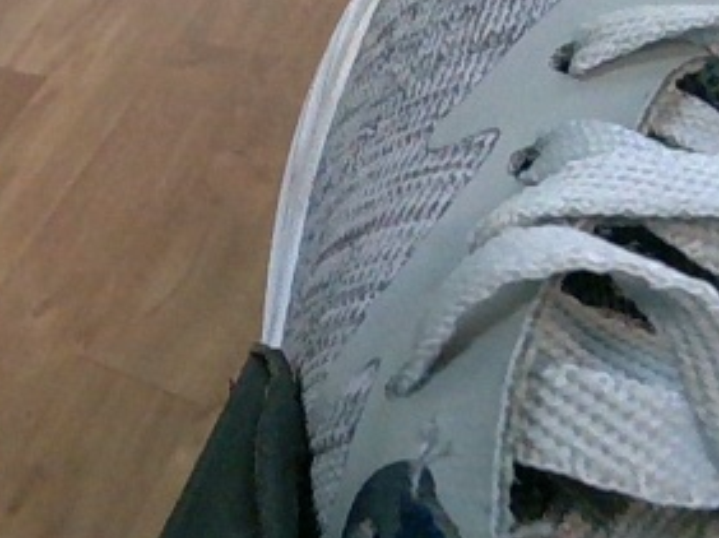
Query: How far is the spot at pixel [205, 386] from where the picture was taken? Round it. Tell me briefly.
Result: 68 cm.
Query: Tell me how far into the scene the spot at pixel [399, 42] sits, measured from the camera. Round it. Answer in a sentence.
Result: I'd estimate 13 cm.
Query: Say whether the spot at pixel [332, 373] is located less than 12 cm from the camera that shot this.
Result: Yes.
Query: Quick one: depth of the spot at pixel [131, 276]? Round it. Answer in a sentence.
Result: I'd estimate 77 cm.
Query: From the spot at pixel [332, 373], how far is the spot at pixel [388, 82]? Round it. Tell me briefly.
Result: Somewhere around 4 cm.
